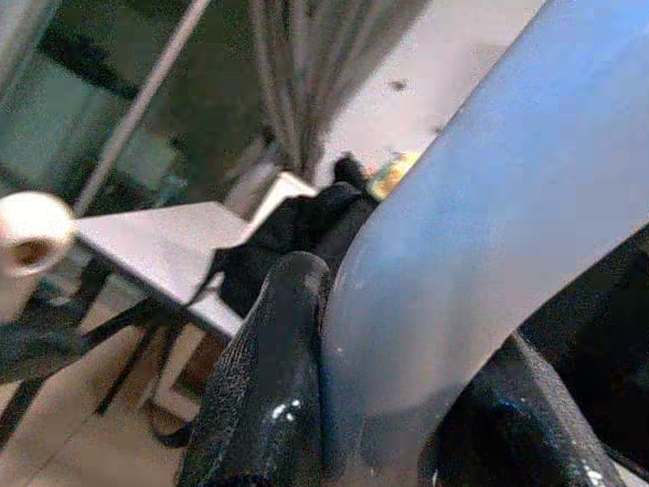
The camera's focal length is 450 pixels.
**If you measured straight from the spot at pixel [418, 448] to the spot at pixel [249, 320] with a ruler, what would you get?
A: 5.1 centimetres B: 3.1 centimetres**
B

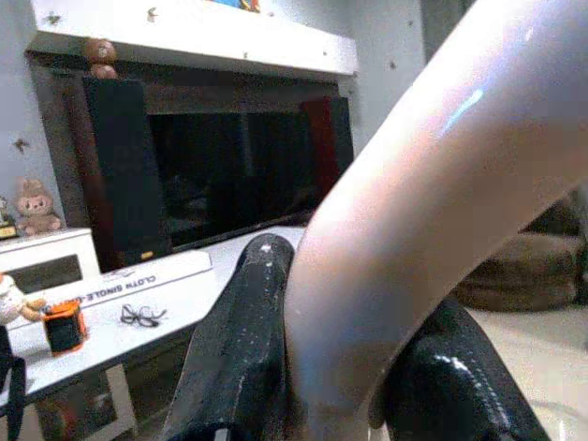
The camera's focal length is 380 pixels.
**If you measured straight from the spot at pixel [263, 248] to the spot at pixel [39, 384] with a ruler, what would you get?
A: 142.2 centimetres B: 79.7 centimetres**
B

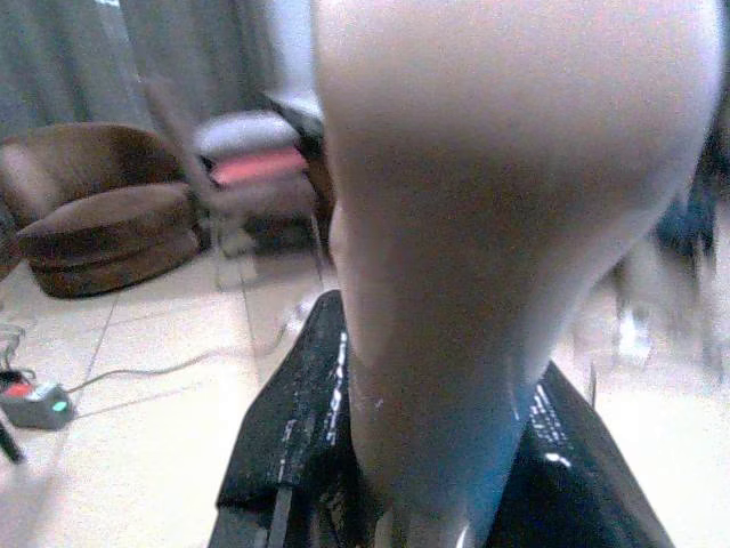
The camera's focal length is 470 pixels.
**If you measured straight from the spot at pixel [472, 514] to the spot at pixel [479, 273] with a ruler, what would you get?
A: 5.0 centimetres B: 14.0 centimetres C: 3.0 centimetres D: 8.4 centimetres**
C

